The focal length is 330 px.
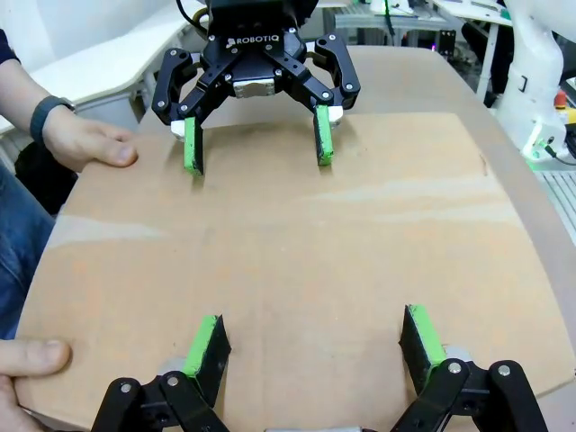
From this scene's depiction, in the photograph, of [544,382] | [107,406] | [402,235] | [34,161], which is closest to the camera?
[107,406]

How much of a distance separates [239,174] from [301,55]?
0.104 meters

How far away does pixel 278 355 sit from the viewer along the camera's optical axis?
0.146 metres

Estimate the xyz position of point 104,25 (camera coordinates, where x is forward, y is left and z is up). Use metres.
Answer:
(1.415, 1.043, 1.112)

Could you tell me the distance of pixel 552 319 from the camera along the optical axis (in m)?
0.134

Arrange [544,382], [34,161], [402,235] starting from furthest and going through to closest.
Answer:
[34,161]
[402,235]
[544,382]

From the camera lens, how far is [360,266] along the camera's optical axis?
6.88 inches

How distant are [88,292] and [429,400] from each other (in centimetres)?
19.3

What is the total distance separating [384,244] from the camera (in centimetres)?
18.3

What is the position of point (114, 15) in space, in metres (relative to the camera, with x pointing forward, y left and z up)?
(1.489, 1.041, 1.232)

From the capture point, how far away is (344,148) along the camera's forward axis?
24.4 centimetres

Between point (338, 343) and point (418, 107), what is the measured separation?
435mm

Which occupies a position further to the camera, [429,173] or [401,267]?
[429,173]

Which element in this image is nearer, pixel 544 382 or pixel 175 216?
pixel 544 382

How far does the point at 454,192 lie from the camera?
0.205 metres

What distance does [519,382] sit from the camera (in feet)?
0.259

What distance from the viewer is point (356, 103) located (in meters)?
0.479

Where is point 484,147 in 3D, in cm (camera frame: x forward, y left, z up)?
(39.4, -27.6, 10.4)

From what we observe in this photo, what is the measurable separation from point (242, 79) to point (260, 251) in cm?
12.7

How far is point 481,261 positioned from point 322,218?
10.0cm

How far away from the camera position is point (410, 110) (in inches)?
18.19

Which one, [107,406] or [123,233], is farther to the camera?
[123,233]

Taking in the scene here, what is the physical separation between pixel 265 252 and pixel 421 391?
0.370 ft
